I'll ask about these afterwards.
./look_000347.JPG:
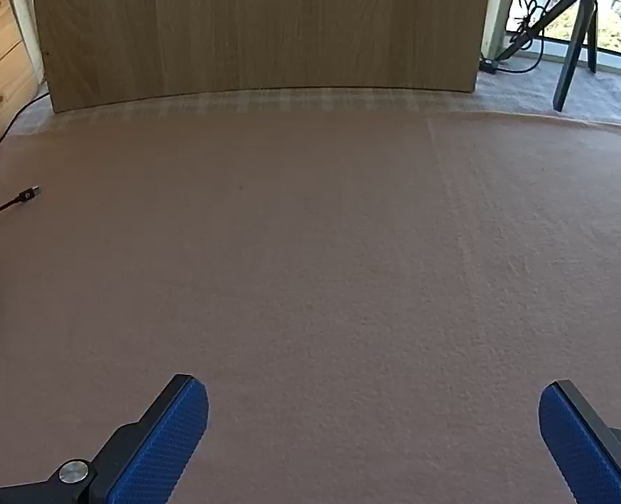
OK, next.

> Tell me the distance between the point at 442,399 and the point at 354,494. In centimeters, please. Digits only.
8.2
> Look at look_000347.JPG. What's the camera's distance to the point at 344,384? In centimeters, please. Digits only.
26.6
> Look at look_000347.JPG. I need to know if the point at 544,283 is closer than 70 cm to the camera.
yes
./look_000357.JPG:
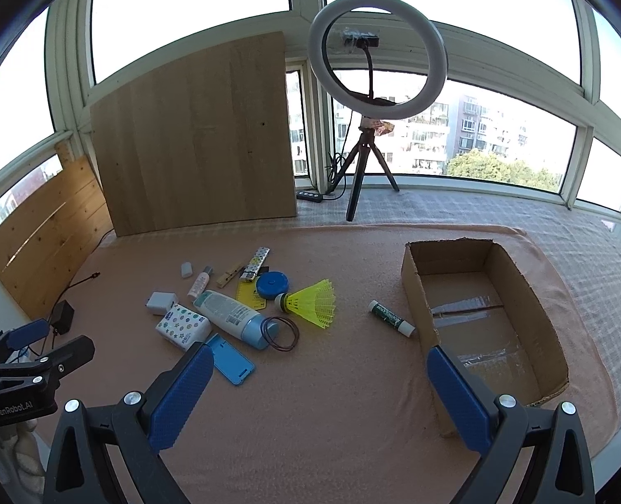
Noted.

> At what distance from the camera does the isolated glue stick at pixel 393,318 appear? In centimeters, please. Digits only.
30.8
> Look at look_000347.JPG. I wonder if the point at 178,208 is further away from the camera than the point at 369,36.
no
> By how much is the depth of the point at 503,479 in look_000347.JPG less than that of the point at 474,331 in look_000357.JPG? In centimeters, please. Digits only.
6.4
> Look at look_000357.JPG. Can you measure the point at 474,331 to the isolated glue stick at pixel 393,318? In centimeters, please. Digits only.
12.1
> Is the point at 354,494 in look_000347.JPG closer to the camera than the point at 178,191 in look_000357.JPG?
yes
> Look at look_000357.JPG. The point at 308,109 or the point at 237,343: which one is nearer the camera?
point at 237,343
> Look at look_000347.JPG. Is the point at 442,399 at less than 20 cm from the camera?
no
